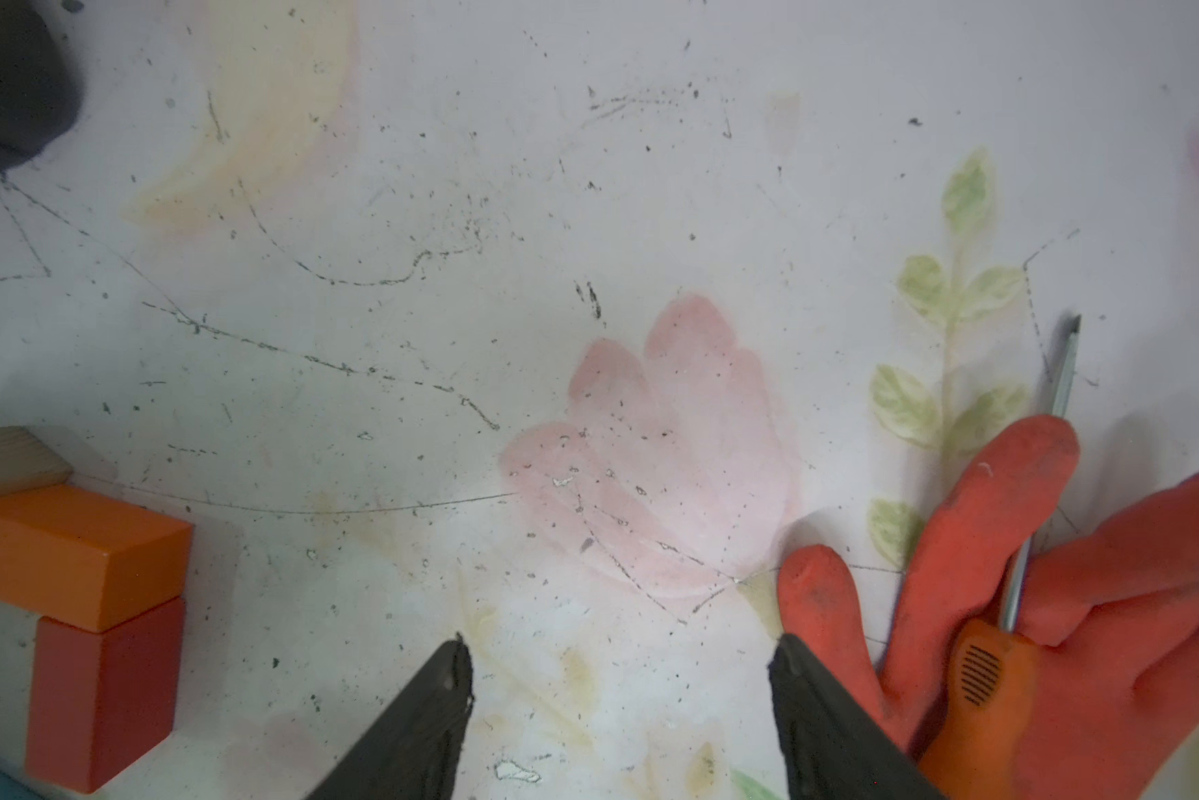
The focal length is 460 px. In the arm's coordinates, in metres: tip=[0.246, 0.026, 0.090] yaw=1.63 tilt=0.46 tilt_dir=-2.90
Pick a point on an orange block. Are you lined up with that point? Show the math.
Orange block: pixel (67, 552)
Going straight down, the gripper lands at: (636, 545)
Offset right in the image ~ -0.200 m
Offset up in the image ~ 0.000 m
Image right, in the arm's axes = (cos(yaw), sin(yaw)) = (cos(1.63), sin(1.63)) = (-0.059, 0.998)
Image up, in the arm's axes = (-sin(yaw), cos(yaw)) = (-0.998, -0.059)
Move = offset right * image right + offset up * image up = -0.200 * (-0.059, 0.998) + 0.000 * (-0.998, -0.059) = (0.012, -0.200) m
Goal = tip + move = (0.246, 0.026) + (0.012, -0.200) = (0.258, -0.174) m
Distance to move = sqrt(0.012**2 + (-0.200)**2) = 0.200 m
Lined up (within 0.02 m)? 0.200 >= 0.02, so no
